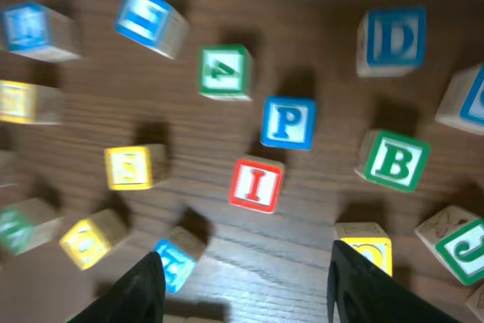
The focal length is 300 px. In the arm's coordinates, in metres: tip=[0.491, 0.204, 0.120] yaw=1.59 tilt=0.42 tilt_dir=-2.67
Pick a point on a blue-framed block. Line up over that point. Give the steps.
Blue-framed block: pixel (290, 111)
Where the gripper would land: (267, 209)
Offset right in the picture ≈ 0.013 m
Offset up in the picture ≈ 0.062 m
Picture right, in the arm's axes = (cos(yaw), sin(yaw)) = (cos(1.59), sin(1.59)) = (-0.019, 1.000)
Picture up, in the arm's axes = (-sin(yaw), cos(yaw)) = (-1.000, -0.019)
Move = offset right × picture right + offset up × picture up = 0.013 × (-0.019, 1.000) + 0.062 × (-1.000, -0.019) = (-0.062, 0.012) m
Goal = tip + move = (0.491, 0.204) + (-0.062, 0.012) = (0.429, 0.216) m
Length of the move = √((-0.062)² + 0.012²) = 0.063 m
Lined up before the move (within 0.02 m)? 0.063 ≥ 0.02, so no
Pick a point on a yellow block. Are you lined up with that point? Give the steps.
Yellow block: pixel (127, 159)
Where the gripper would land: (267, 209)
Offset right in the picture ≈ -0.098 m
Offset up in the picture ≈ 0.031 m
Picture right, in the arm's axes = (cos(yaw), sin(yaw)) = (cos(1.59), sin(1.59)) = (-0.019, 1.000)
Picture up, in the arm's axes = (-sin(yaw), cos(yaw)) = (-1.000, -0.019)
Move = offset right × picture right + offset up × picture up = -0.098 × (-0.019, 1.000) + 0.031 × (-1.000, -0.019) = (-0.029, -0.099) m
Goal = tip + move = (0.491, 0.204) + (-0.029, -0.099) = (0.462, 0.105) m
Length of the move = √((-0.029)² + (-0.099)²) = 0.103 m
Lined up (within 0.02 m)? 0.103 ≥ 0.02, so no
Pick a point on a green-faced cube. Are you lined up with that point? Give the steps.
Green-faced cube: pixel (393, 155)
Where the gripper would land: (267, 209)
Offset right in the picture ≈ 0.073 m
Offset up in the picture ≈ 0.036 m
Picture right, in the arm's axes = (cos(yaw), sin(yaw)) = (cos(1.59), sin(1.59)) = (-0.019, 1.000)
Picture up, in the arm's axes = (-sin(yaw), cos(yaw)) = (-1.000, -0.019)
Move = offset right × picture right + offset up × picture up = 0.073 × (-0.019, 1.000) + 0.036 × (-1.000, -0.019) = (-0.037, 0.072) m
Goal = tip + move = (0.491, 0.204) + (-0.037, 0.072) = (0.454, 0.276) m
Length of the move = √((-0.037)² + 0.072²) = 0.081 m
Lined up (within 0.02 m)? 0.081 ≥ 0.02, so no
